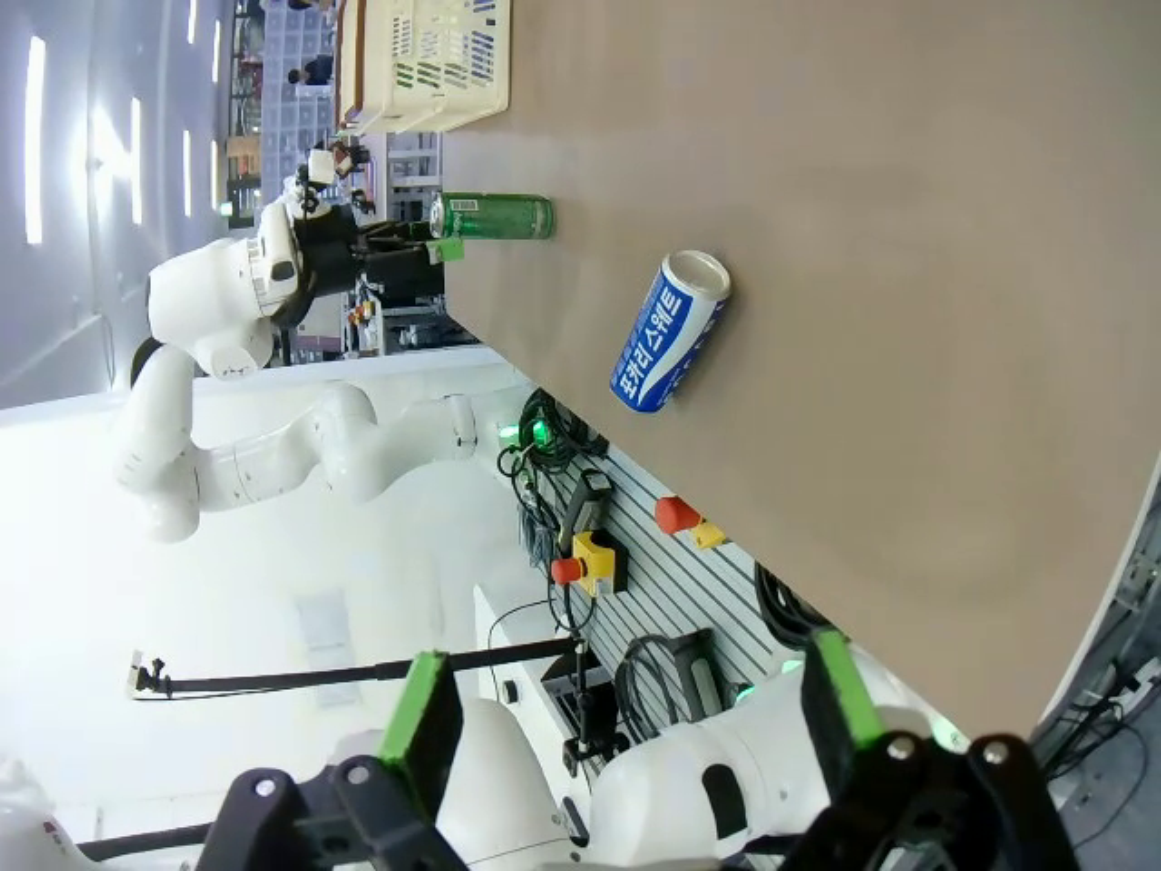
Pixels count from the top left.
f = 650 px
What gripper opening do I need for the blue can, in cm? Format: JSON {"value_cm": 5.2}
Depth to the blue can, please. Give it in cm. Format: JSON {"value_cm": 46.2}
